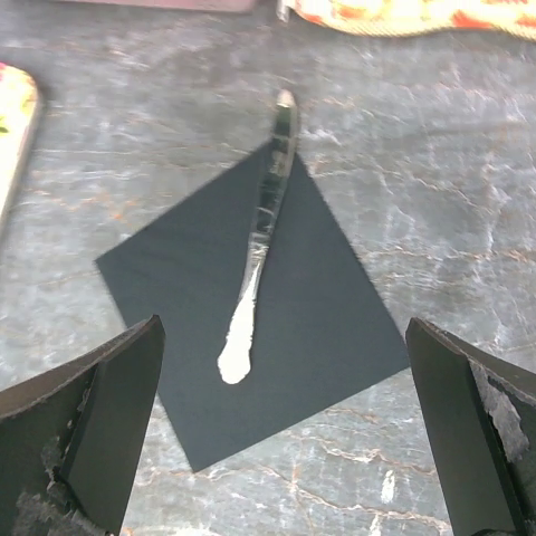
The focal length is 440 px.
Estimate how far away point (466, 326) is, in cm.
30.2
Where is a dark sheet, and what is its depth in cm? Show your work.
Position in the image: (328, 341)
Opposite edges: (193, 195), (304, 417)
Apparent size = √((304 − 193)² + (417 − 195)²) = 248 px
Physical size ≈ 19.8 cm
Depth = focal length × physical size / apparent size = 440 × 19.8 / 248 = 35.1 cm
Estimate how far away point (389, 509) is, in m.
0.314
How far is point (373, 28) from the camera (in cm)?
30.7
